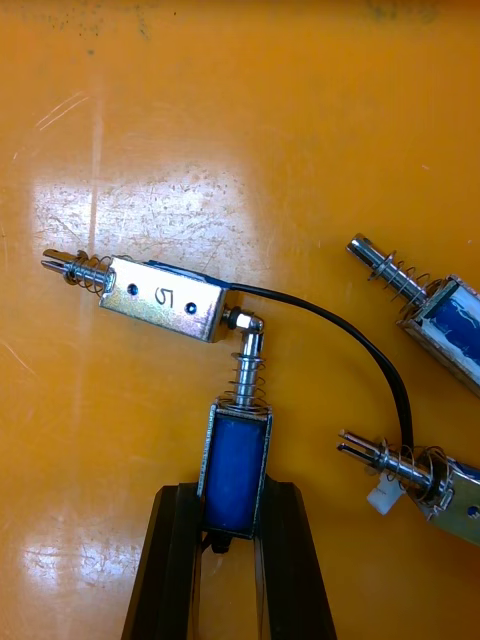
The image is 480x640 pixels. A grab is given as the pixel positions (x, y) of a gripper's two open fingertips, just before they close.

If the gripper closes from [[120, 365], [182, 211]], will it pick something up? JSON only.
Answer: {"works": true}

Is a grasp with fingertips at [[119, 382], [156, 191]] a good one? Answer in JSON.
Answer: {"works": true}

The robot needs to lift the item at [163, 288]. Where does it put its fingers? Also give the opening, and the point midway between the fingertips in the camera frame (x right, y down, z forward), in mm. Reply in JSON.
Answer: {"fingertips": [[146, 361], [189, 229]], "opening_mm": 37, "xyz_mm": [-17, -4, 104]}

